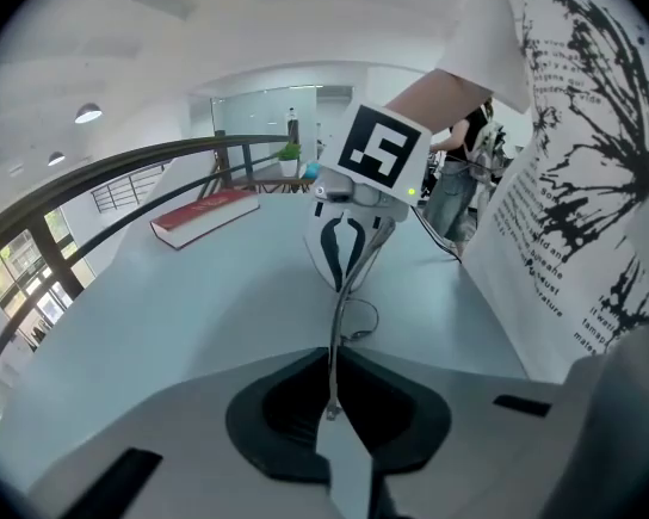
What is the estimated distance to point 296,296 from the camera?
249 mm

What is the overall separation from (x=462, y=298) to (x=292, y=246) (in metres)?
0.31

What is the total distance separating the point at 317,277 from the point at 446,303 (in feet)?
0.65

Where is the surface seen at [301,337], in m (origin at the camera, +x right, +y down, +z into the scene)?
(-0.027, 0.089, 0.197)

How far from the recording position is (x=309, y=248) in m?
0.22

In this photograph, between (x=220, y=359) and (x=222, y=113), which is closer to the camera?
(x=220, y=359)

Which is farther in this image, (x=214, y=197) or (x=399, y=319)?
(x=214, y=197)

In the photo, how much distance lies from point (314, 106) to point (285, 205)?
14.755ft

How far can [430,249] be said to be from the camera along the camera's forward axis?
33.8cm

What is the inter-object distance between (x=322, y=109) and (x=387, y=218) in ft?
16.83

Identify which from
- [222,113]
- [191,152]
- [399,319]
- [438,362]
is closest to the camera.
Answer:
[438,362]

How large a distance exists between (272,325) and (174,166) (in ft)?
11.03

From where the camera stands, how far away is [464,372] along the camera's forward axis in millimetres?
143

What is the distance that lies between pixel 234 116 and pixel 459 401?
222.72 inches

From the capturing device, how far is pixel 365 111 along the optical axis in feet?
0.41

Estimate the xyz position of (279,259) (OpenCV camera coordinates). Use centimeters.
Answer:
(-8.0, 0.0, 31.9)

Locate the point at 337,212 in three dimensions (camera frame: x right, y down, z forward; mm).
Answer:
(14, -53, 200)

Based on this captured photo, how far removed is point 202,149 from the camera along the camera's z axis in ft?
2.62

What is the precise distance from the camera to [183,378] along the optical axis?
145 millimetres

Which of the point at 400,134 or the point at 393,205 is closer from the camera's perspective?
the point at 400,134

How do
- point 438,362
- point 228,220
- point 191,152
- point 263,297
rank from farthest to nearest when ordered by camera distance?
1. point 191,152
2. point 228,220
3. point 263,297
4. point 438,362

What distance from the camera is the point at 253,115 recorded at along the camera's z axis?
3.58m

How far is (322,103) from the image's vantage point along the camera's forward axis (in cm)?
363.8
